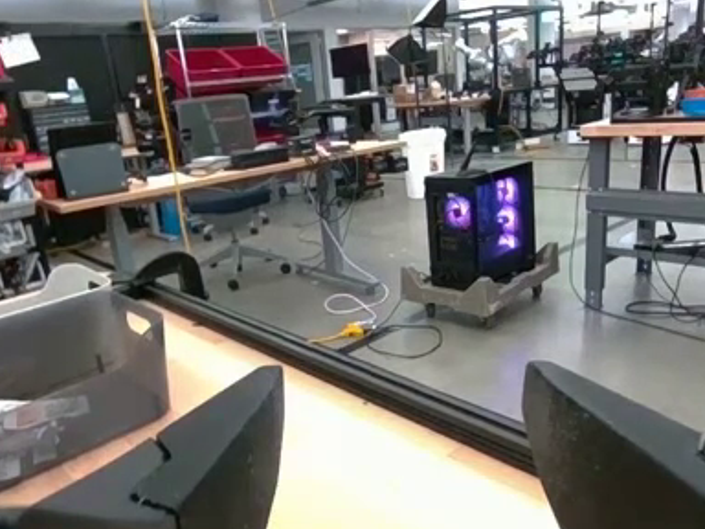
Is the separation between point (201,335) and the camera under 0.36m?
[A] Yes [B] No
=> [B]
What's the depth of point (151,452) in this frame?
[A] 0.07m [B] 0.05m
=> [A]
is point (76,313) more distant from the lens than point (228,74)
[A] Yes [B] No
=> [B]
Does point (377,236) lie farther from the camera than point (32,13)?
[A] Yes [B] No
=> [B]
What's the depth to point (215,78)?
[A] 10.24m [B] 3.42m [C] 5.92m [D] 1.97m
=> [B]
In the actual world, point (228,74) is how far from point (201,335)?
[A] 4.36m [B] 3.06m
=> [B]
Distance of point (76,313) relative to point (32,13)?
[A] 14.34m [B] 8.37m [C] 4.88m
=> [C]
